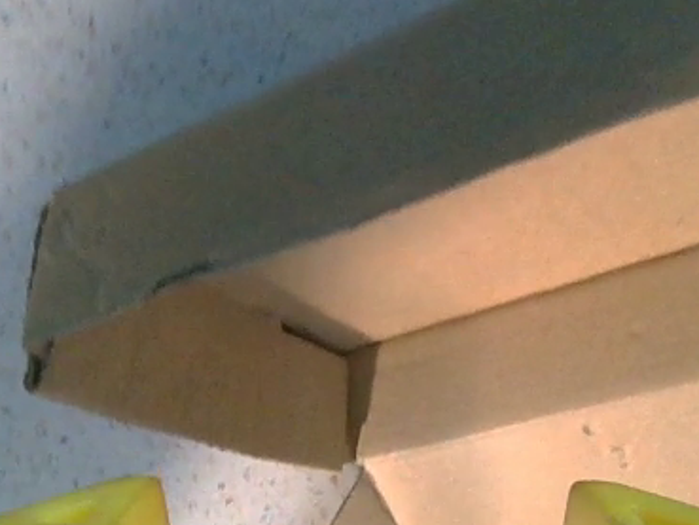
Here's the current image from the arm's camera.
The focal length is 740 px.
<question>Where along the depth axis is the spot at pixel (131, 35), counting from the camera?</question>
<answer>0.298 m</answer>
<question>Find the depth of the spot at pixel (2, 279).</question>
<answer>0.282 m</answer>
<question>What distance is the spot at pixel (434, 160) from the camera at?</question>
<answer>0.147 m</answer>
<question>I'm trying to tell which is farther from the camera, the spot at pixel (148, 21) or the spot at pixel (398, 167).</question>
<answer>the spot at pixel (148, 21)</answer>
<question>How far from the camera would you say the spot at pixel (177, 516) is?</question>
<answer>0.308 m</answer>
